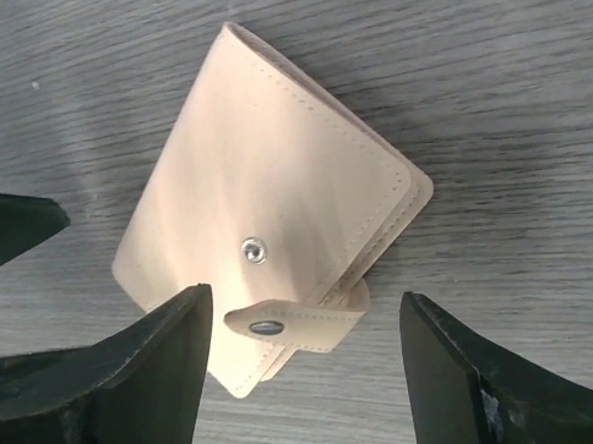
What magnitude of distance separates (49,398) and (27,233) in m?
0.15

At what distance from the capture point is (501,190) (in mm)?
148

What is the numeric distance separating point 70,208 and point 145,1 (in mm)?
94

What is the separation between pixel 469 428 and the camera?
0.272ft

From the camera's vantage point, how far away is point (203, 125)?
165 millimetres

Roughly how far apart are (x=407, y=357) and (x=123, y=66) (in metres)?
0.14

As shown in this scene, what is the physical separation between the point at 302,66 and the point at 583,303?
4.27 inches

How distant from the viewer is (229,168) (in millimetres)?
164

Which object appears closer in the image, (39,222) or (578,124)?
(578,124)

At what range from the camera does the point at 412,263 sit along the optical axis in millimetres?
167

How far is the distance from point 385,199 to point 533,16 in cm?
5.9

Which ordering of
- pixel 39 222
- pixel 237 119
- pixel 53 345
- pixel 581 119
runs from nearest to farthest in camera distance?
pixel 581 119 < pixel 237 119 < pixel 39 222 < pixel 53 345

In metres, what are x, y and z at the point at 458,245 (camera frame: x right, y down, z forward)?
(0.049, 0.007, 0.158)

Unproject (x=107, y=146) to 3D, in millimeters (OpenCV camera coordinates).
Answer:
(-73, -29, 209)

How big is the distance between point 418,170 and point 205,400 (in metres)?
0.14

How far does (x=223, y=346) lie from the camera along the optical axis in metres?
0.18

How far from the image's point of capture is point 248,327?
14.8 cm

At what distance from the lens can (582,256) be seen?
14.4 cm

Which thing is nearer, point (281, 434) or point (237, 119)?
point (237, 119)

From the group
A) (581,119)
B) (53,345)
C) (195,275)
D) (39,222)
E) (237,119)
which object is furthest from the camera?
(53,345)

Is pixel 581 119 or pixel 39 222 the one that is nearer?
pixel 581 119

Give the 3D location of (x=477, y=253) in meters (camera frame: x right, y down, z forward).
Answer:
(0.054, 0.010, 0.157)

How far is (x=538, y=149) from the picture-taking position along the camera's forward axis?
141 millimetres
